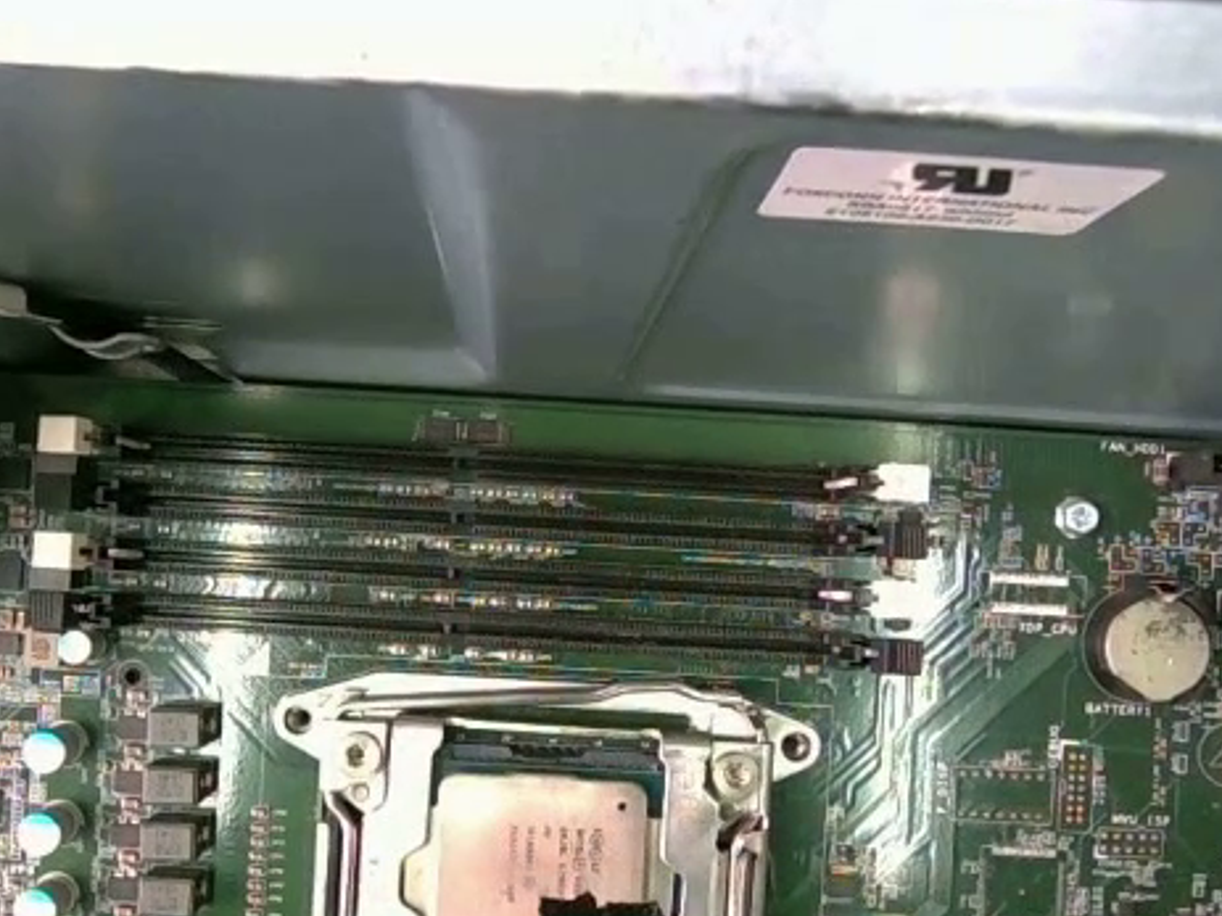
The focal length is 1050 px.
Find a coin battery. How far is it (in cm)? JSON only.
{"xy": [1146, 648], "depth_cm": 19.5}
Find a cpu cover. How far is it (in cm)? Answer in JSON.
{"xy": [384, 909], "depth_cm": 19.1}
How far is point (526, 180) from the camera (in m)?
0.095
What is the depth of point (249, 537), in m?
0.197
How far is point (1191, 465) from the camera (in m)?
0.200
